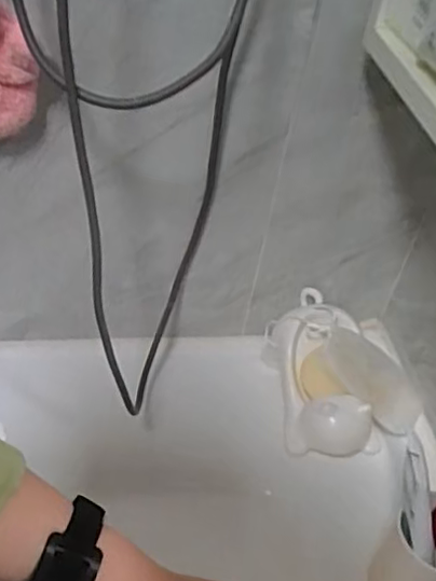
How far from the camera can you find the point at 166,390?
0.697m

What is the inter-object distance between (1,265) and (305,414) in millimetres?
321

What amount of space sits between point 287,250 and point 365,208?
0.261 feet

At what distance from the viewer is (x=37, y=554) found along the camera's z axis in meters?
0.374

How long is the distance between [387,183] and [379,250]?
77 mm

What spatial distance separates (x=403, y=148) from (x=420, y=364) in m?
0.204

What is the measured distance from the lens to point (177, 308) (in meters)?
0.706

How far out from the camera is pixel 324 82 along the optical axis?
1.862 feet

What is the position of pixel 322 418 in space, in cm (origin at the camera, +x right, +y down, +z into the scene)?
(9.4, 12.0, 61.4)

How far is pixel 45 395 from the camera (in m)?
0.647

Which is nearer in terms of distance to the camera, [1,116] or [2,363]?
[1,116]

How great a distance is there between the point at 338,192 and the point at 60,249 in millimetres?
259

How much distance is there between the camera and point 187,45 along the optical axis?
1.691ft

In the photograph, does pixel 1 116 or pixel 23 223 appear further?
pixel 23 223

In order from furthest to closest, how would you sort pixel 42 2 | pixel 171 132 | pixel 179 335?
pixel 179 335, pixel 171 132, pixel 42 2

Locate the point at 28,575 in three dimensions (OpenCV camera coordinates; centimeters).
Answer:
(-11.5, 17.3, 37.4)

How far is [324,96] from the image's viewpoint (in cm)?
57.5

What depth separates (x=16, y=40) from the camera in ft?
1.513

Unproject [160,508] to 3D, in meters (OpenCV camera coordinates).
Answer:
(-0.055, 0.208, 0.609)

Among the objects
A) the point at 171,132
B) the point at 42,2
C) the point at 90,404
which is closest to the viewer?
the point at 42,2

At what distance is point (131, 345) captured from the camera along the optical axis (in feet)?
2.382

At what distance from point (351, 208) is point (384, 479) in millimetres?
262
